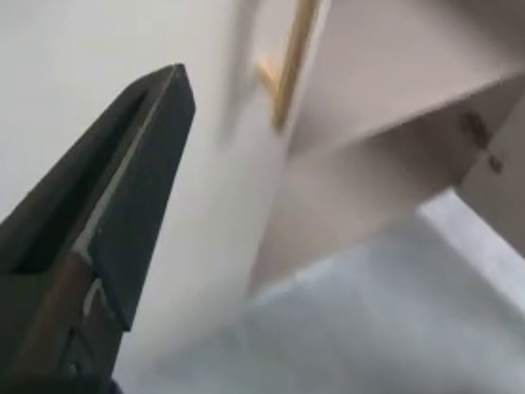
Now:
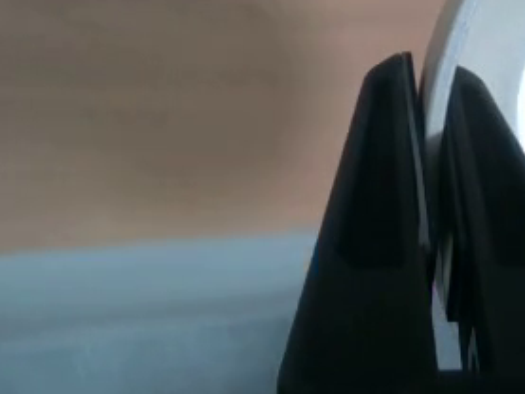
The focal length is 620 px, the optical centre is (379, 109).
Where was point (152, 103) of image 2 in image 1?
out of view
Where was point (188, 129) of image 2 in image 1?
out of view
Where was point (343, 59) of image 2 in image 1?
out of view
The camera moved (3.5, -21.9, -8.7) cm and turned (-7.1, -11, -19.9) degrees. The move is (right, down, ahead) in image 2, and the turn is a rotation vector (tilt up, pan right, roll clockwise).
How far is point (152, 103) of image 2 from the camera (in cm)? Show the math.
Same point in image 1: out of view, so can't triangulate
Depth ≈ 28.6 cm
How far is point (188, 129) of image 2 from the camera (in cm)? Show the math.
Same point in image 1: out of view, so can't triangulate
Depth ≈ 28.8 cm
